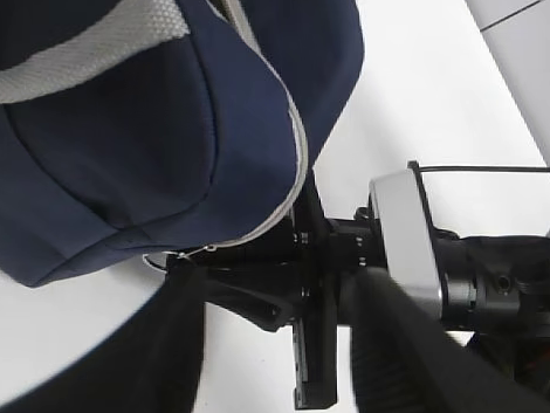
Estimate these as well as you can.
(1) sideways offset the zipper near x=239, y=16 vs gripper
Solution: With respect to the gripper tips, the lateral displacement of the zipper near x=239, y=16 is 19 mm to the left.
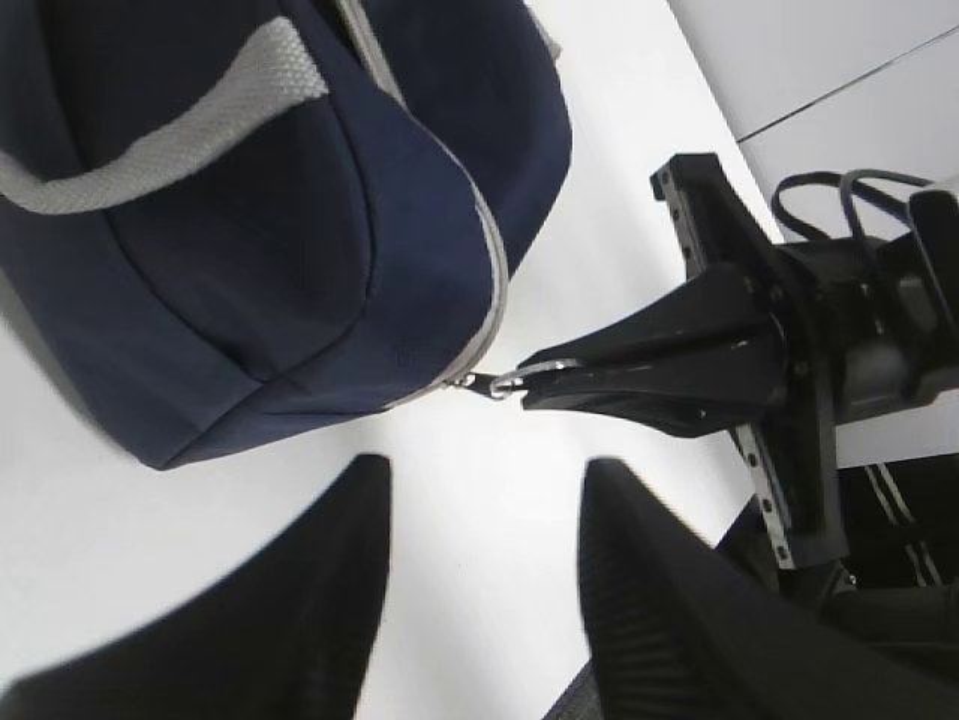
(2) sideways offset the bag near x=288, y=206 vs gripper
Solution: With respect to the gripper tips, the lateral displacement of the bag near x=288, y=206 is 52 mm to the left.
